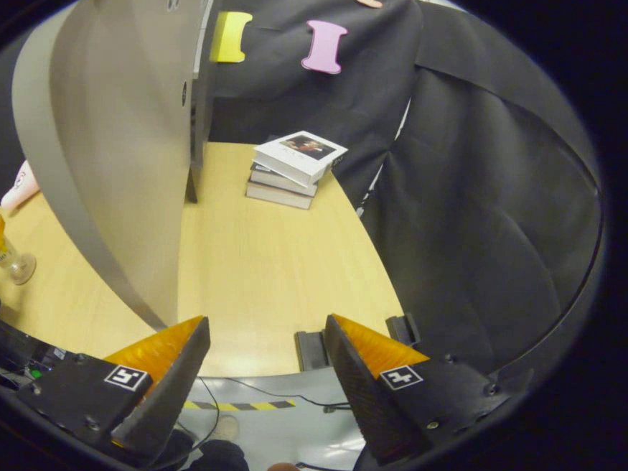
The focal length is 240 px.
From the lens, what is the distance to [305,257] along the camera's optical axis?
1.554 feet

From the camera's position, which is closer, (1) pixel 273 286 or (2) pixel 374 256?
(1) pixel 273 286

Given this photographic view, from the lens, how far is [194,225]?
43.6cm

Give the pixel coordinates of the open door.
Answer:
[118,156]

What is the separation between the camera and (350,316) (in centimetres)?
41.3

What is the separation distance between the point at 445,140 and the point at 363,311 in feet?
2.669

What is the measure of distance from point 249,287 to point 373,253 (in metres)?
0.305

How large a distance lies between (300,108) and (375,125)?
1.177 ft

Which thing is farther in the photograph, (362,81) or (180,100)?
(362,81)

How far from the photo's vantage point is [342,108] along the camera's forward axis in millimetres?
828

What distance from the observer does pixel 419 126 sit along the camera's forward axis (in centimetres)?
84.7

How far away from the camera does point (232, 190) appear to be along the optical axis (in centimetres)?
53.9

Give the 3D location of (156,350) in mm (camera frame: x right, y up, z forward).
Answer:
(-75, -67, 83)

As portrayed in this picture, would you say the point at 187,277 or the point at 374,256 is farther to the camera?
the point at 374,256

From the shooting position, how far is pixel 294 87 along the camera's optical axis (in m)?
0.709

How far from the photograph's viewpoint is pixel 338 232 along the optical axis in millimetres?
555

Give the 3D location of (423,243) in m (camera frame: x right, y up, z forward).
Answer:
(0.492, -0.038, 0.946)

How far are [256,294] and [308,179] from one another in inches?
11.53
